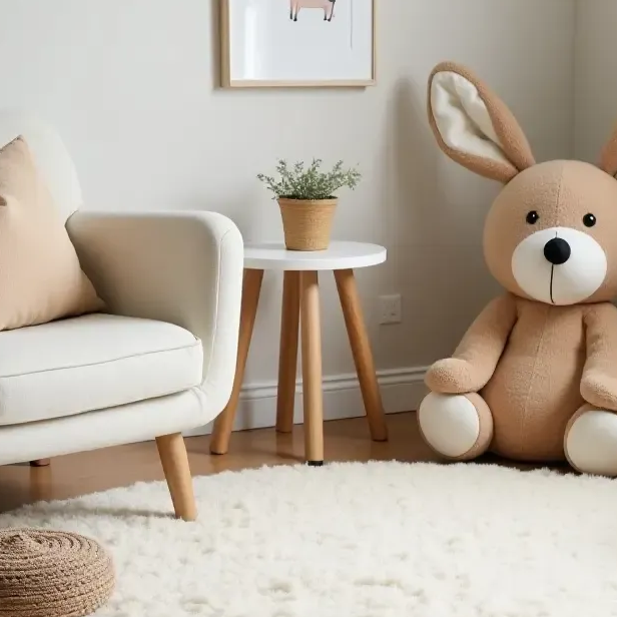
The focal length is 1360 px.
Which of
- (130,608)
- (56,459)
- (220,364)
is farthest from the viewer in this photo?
(56,459)

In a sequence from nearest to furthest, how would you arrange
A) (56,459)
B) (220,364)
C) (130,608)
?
(130,608), (220,364), (56,459)

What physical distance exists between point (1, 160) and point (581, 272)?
4.71 ft

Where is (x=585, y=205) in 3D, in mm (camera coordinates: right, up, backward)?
(708, 262, -3455)

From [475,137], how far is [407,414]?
851mm

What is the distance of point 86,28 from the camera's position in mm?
3537

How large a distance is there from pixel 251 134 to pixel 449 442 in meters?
1.03

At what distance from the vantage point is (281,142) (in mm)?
3805

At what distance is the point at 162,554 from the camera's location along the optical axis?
2.71 meters

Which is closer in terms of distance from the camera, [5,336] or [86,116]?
[5,336]

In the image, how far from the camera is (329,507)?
3.02 metres

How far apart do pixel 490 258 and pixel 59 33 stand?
4.13ft

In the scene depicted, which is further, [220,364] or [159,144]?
[159,144]

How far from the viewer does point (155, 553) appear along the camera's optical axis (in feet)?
8.88

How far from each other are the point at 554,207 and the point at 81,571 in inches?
64.8

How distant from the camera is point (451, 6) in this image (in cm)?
395

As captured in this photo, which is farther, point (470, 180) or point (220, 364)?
point (470, 180)

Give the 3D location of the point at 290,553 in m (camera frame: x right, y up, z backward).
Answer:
(-0.03, -0.49, -2.71)

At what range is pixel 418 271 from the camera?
403cm

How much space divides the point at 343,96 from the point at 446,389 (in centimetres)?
97

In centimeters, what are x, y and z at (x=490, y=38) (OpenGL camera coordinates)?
(54, 80, -401)

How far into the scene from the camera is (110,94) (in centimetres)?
359

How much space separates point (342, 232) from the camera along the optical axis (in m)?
3.90
